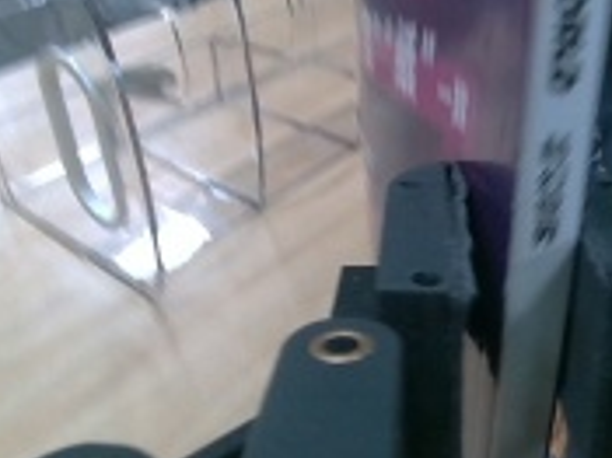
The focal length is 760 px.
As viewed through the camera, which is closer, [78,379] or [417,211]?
[417,211]

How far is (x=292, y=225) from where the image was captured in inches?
15.79

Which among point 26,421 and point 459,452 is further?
point 26,421

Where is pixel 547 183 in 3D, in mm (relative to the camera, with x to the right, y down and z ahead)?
(25, -5, 77)

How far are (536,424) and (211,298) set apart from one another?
0.916ft

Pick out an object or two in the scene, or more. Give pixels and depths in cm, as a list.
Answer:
- rack [103, 43]: 28.4 cm

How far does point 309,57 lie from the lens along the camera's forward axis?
22.20 inches

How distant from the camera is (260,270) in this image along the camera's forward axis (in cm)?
37.4

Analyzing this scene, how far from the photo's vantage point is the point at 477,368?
0.092m

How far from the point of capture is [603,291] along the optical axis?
7.3 cm

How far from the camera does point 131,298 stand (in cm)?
36.3

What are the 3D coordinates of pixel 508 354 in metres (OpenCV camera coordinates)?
(0.023, 0.014, 0.085)

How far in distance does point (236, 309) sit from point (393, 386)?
290mm

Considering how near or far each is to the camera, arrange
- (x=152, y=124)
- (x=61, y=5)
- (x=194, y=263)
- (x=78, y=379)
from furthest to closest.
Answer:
(x=152, y=124) > (x=194, y=263) > (x=78, y=379) > (x=61, y=5)

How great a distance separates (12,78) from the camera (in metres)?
0.353

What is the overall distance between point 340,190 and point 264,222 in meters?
0.049

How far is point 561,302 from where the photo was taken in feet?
0.272

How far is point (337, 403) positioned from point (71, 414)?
0.884ft
